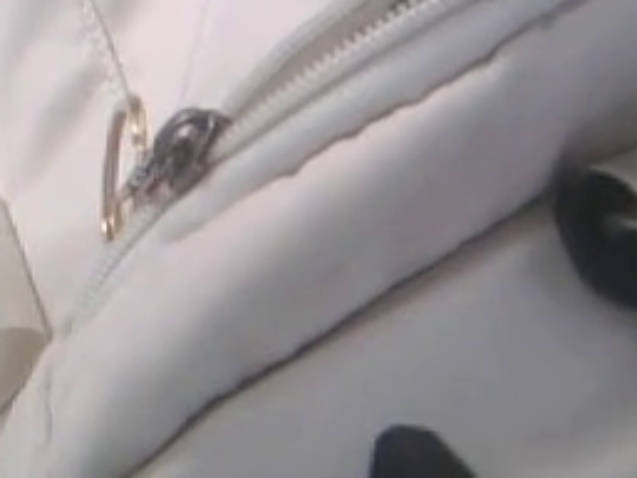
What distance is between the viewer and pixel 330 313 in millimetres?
156

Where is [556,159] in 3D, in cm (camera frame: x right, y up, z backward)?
(3.1, 1.0, -16.5)

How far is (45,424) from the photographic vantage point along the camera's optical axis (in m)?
0.157

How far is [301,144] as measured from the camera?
0.151 metres

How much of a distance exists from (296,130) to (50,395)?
0.048m

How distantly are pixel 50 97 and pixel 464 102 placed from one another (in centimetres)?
12.8

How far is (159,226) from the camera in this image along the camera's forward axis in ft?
0.504

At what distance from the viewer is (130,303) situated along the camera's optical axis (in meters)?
0.153

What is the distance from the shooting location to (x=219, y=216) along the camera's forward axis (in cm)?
15.2

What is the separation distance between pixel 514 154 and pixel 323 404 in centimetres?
4.1

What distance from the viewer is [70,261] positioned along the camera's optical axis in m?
0.242

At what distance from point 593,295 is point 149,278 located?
0.059 m

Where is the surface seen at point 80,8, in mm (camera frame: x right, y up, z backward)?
(-52, 51, -263)

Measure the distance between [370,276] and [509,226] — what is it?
2.2 centimetres

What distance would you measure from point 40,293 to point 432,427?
107 millimetres

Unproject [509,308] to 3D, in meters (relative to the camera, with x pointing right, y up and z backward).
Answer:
(0.025, -0.009, -0.165)

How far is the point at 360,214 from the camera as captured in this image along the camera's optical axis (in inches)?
6.09

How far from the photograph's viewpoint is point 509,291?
165mm
